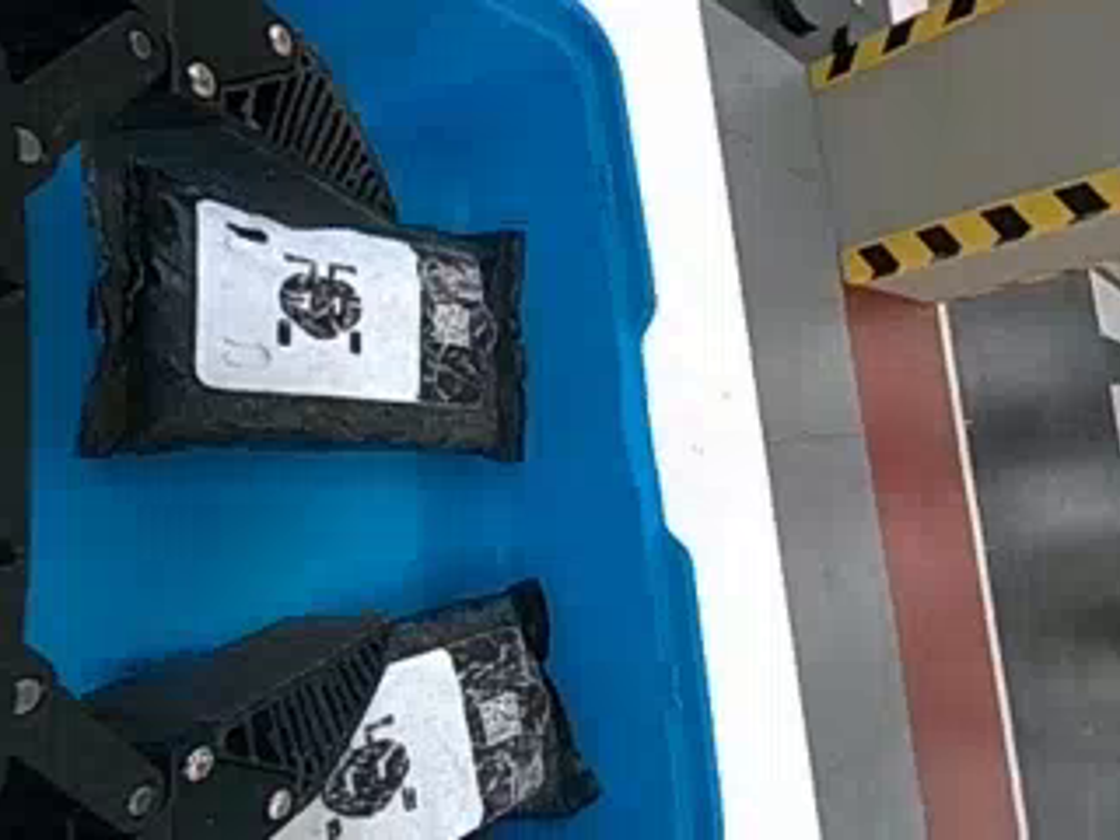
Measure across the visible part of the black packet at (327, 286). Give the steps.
Physical size ≈ 13.0 cm
Edge pixels: (100, 285), (517, 288)
Size in the image = √((517 − 100)² + (288 − 285)²) = 417 px
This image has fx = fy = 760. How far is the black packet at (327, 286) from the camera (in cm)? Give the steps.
Distance = focal length × physical size ÷ size in the image = 760 × 13.0 ÷ 417 = 23.7 cm
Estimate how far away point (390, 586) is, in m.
0.266
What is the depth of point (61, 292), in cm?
20.8
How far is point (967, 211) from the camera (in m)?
2.099
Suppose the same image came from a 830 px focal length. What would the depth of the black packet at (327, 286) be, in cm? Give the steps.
Distance = focal length × physical size ÷ size in the image = 830 × 13.0 ÷ 417 = 25.9 cm
